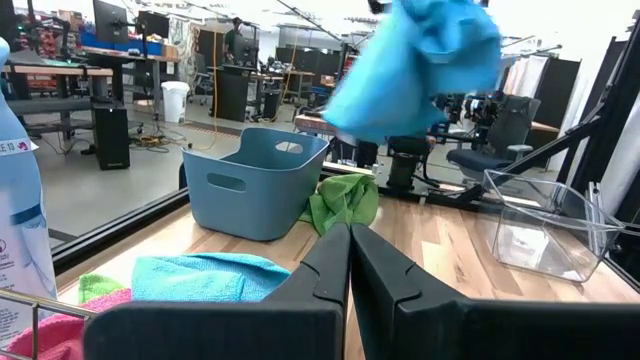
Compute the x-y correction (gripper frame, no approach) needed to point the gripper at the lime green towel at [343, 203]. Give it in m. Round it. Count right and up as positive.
[0.02, -0.16]

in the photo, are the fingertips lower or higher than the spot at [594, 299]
higher

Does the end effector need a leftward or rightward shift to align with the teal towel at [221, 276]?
left

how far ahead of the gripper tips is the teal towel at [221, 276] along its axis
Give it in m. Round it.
0.10

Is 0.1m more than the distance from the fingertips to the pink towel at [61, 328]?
no

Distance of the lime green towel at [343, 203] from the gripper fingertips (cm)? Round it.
43

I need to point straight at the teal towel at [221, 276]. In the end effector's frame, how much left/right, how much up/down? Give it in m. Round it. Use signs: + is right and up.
[-0.08, -0.09]

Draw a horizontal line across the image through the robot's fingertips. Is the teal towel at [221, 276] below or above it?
below

